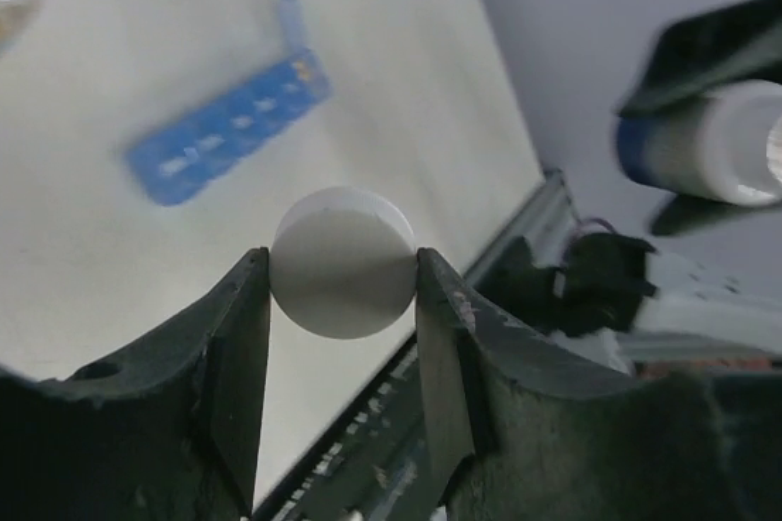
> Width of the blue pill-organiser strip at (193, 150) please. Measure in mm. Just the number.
38
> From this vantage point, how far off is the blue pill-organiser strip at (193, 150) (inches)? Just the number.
12.3
